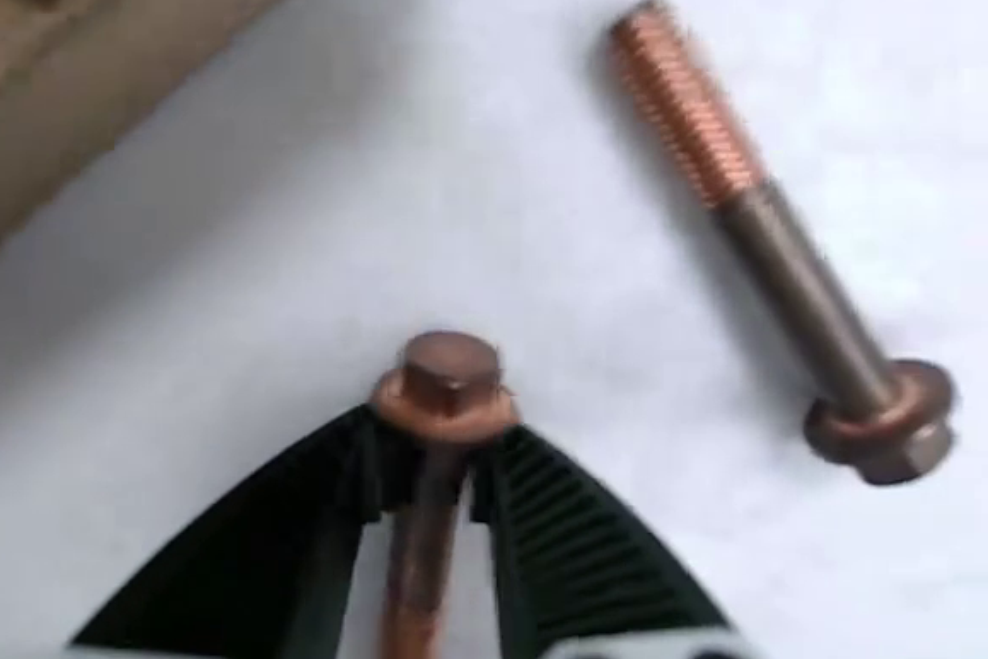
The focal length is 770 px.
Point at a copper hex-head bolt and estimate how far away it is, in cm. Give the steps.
Location: (876, 420)
Edge pixels: (614, 60), (926, 472)
Size in pixels = sqrt((926 - 614)**2 + (472 - 60)**2) = 517 px
True size ~ 7.2 cm
Depth = focal length * true size / size in pixels = 770 * 7.2 / 517 = 10.7 cm
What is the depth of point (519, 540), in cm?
9.9
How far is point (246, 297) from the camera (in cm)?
11.6
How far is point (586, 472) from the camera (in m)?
0.11
